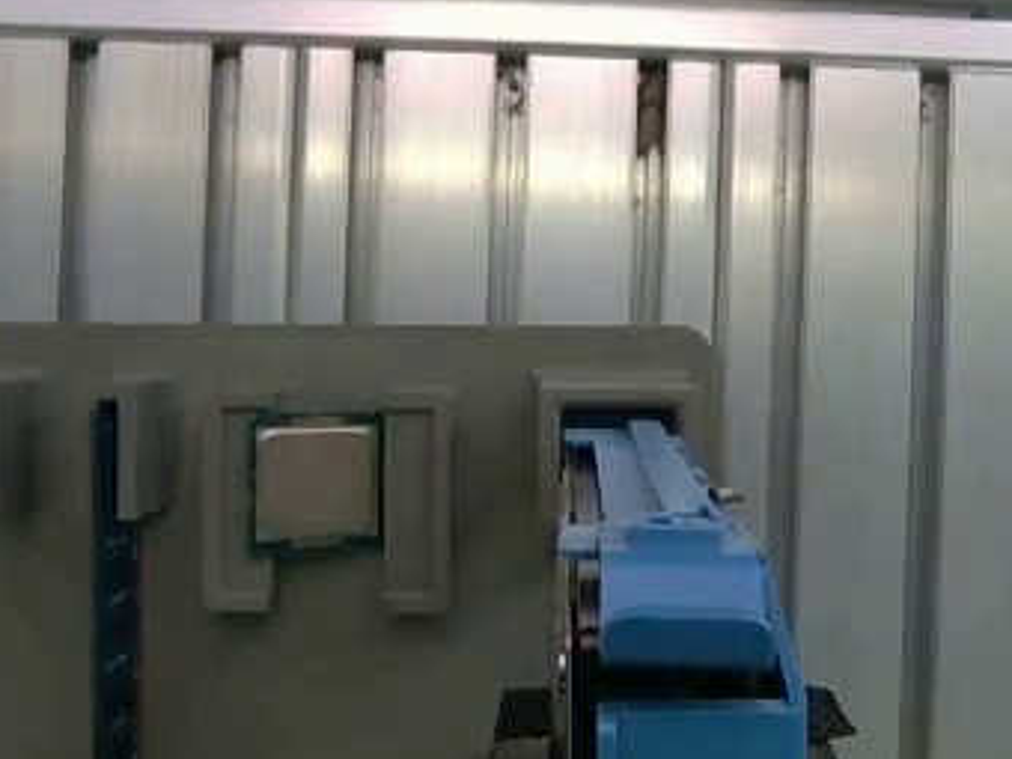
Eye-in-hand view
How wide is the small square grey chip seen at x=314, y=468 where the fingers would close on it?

About 0.03 m

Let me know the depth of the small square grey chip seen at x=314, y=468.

About 0.31 m

